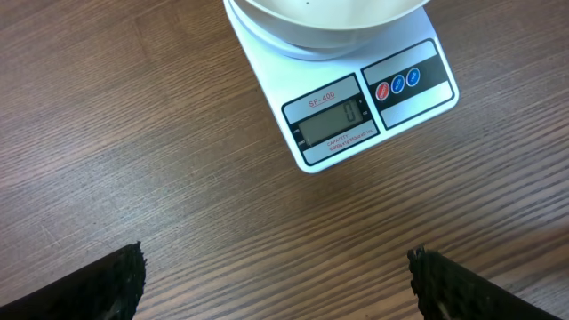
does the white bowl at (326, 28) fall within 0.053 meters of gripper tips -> no
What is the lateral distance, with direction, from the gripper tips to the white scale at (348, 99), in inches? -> 2.1 inches right, approximately.
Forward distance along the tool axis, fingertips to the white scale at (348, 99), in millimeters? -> The white scale at (348, 99) is 166 millimeters ahead.
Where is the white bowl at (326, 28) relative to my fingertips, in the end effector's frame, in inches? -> Go 0.9 inches right, 2.7 inches up and 3.9 inches forward.
